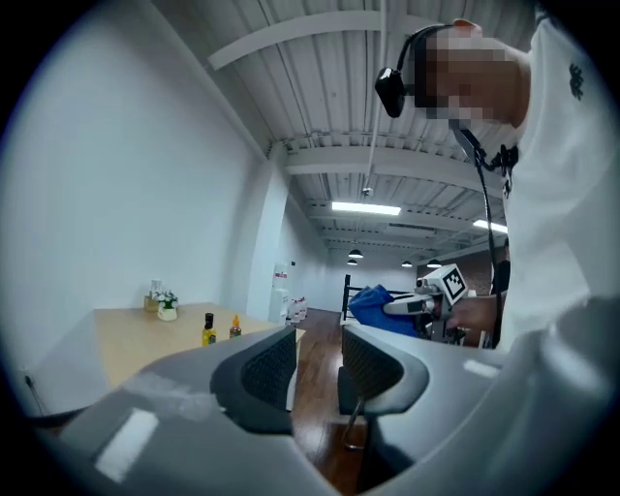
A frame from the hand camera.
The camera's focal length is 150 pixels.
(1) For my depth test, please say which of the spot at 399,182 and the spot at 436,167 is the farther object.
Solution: the spot at 399,182
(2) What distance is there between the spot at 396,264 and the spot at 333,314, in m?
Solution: 2.63 m
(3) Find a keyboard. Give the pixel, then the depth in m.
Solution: not in this picture
